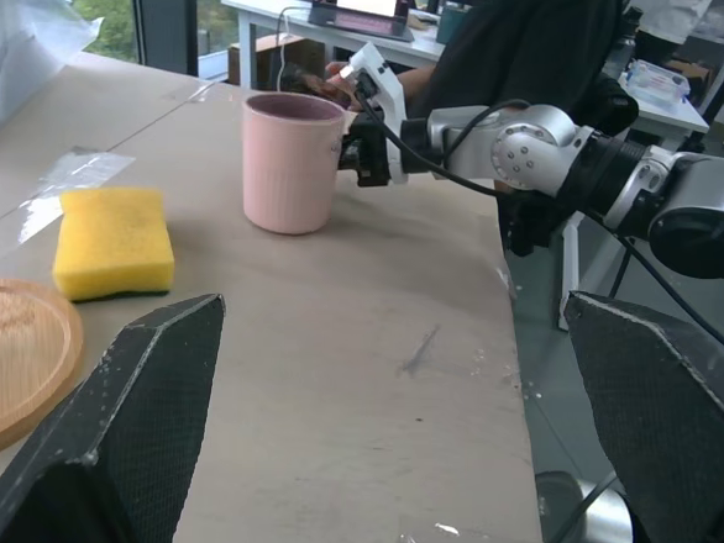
Weighing pixel (483, 37) against pixel (194, 397) for camera distance, the nearer is pixel (194, 397).
In camera coordinates, pixel (497, 107) has a depth of 15.5 in.
The range from the camera to pixel (138, 299) is 12.3 in.
Along the camera's viewing axis, pixel (111, 215) is 12.9 in out.
